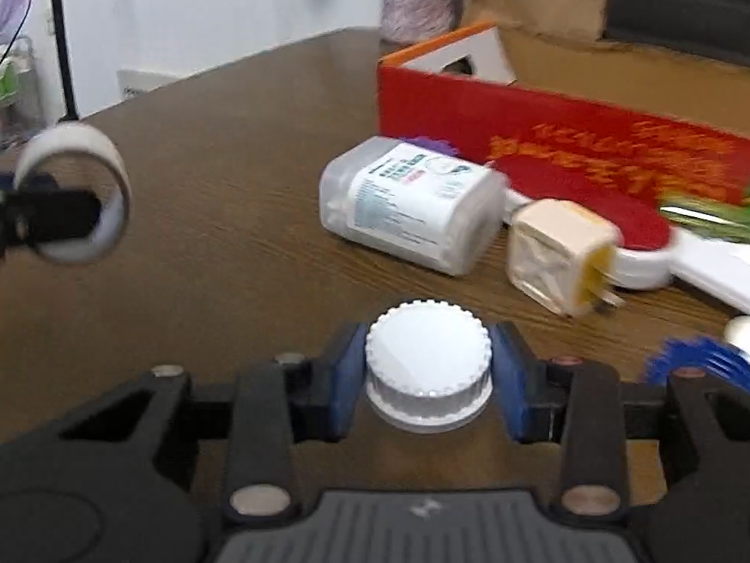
> If fog creeps into the image from the top edge, which of the beige plug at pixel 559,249 or the white ribbed cap at pixel 429,351 is swallowed first?
the beige plug
> If this photo were rotated 90 degrees counterclockwise, would the beige plug end up above or below the white ribbed cap at pixel 429,351?
above
> If the camera faces along -z, as in OpenGL, which would have the smaller z coordinate, the beige plug or the white ribbed cap at pixel 429,351?
the beige plug
> If only the right half of the picture were kept, would the beige plug be cropped out?
no
> If the white ribbed cap at pixel 429,351 and the beige plug swapped places, would the white ribbed cap at pixel 429,351 look bigger to the camera afterward?
no
> Reading the picture downward from its upper edge, which comes last, the beige plug or the white ribbed cap at pixel 429,351?
the white ribbed cap
